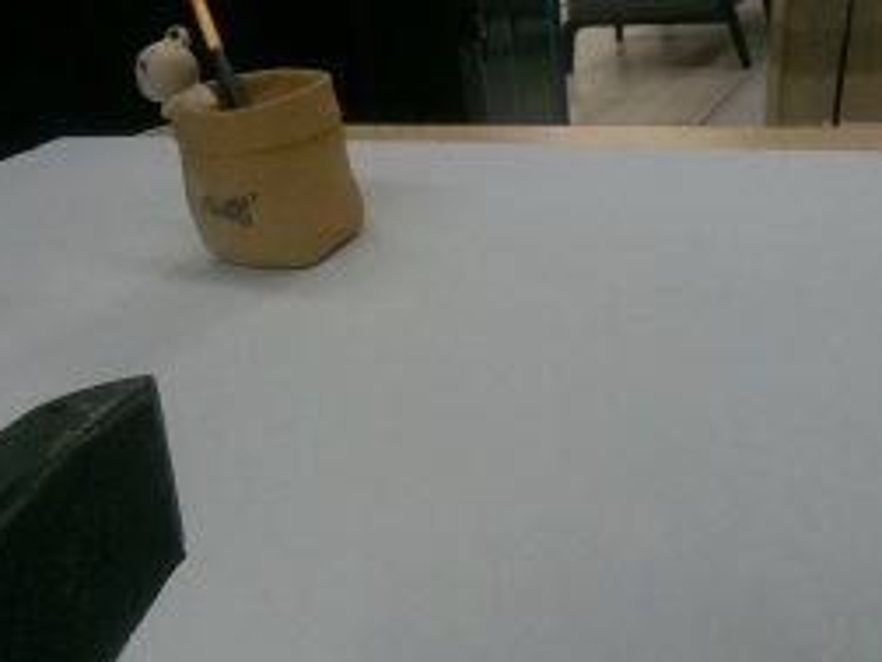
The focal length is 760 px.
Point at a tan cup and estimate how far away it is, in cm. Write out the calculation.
Pixel: (267, 166)
Opposite edges: (188, 191), (344, 153)
Apparent size = sqrt((344 - 188)^2 + (191 - 153)^2) = 161 px
Real size ≈ 7.7 cm
Depth = focal length * real size / apparent size = 760 * 7.7 / 161 = 36.3 cm
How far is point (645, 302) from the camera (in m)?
0.30
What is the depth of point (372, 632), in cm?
18.7
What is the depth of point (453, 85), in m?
1.60
